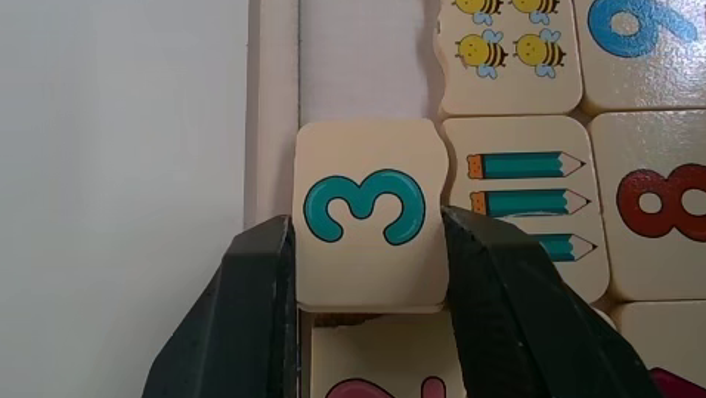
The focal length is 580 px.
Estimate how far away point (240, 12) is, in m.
0.128
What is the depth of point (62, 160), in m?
0.121
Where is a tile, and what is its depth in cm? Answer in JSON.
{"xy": [684, 240], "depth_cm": 10.5}
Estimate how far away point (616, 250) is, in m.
0.106
